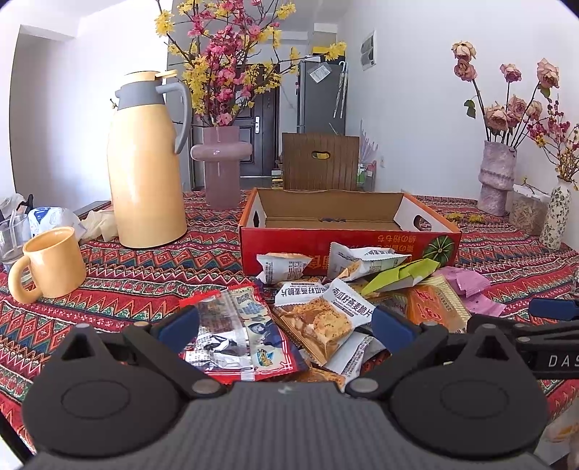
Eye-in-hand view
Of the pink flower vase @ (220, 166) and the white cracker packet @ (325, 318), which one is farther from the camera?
The pink flower vase
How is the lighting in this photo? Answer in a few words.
Bright and even
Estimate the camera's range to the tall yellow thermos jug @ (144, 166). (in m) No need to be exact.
0.38m
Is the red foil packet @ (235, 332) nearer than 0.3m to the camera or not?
Yes
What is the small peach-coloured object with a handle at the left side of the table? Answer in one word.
Mug
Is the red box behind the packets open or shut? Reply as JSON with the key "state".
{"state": "open"}
